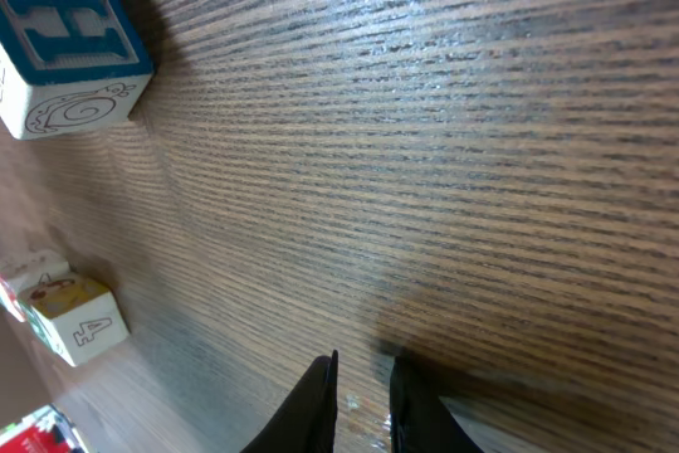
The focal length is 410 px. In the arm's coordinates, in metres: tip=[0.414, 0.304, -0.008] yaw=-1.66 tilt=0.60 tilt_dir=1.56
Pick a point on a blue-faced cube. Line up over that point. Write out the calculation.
Blue-faced cube: pixel (60, 63)
Going straight down, the gripper lands at: (379, 358)
Gap right in the picture: about -0.074 m
Gap up in the picture: about 0.065 m
Picture right, in the arm's axes = (cos(yaw), sin(yaw)) = (cos(-1.66), sin(-1.66)) = (-0.089, -0.996)
Picture up, in the arm's axes = (-sin(yaw), cos(yaw)) = (0.996, -0.089)
Move = gap right * picture right + gap up * picture up = -0.074 * (-0.089, -0.996) + 0.065 * (0.996, -0.089) = (0.071, 0.068) m
New position = tip + move = (0.414, 0.304) + (0.071, 0.068) = (0.485, 0.372) m
Length of the move = sqrt(0.071^2 + 0.068^2) = 0.098 m
Lined up before moving (within 0.02 m)? 0.098 >= 0.02, so no
